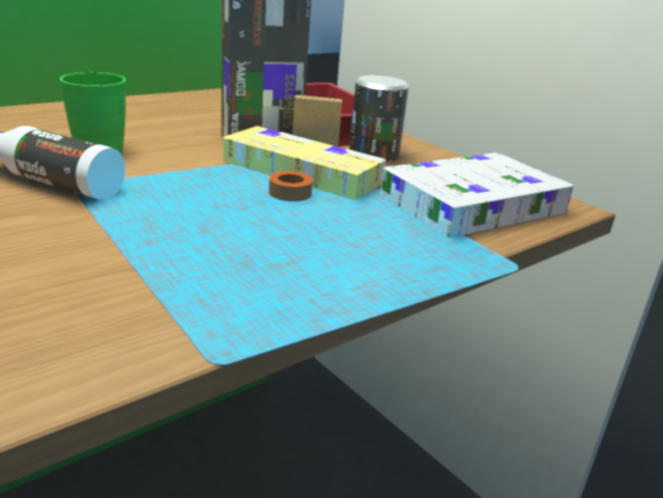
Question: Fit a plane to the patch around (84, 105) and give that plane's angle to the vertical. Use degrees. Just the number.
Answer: 4

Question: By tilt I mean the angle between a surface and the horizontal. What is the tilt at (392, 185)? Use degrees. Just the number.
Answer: 90

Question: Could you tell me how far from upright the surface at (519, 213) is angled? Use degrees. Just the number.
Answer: 0

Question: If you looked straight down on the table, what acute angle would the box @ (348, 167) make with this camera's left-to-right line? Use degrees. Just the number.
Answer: 31

